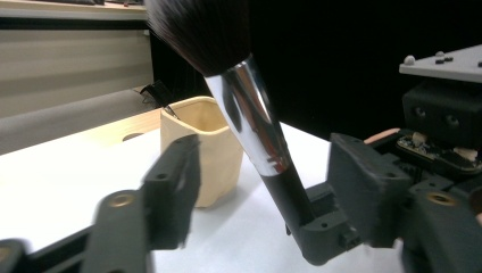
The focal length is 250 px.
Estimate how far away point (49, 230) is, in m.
0.246
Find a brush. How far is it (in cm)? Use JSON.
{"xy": [219, 55], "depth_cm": 8.1}
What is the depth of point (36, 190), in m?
0.286
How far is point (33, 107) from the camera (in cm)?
123.6
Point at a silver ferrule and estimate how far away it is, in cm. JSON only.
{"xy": [237, 87], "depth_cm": 8.8}
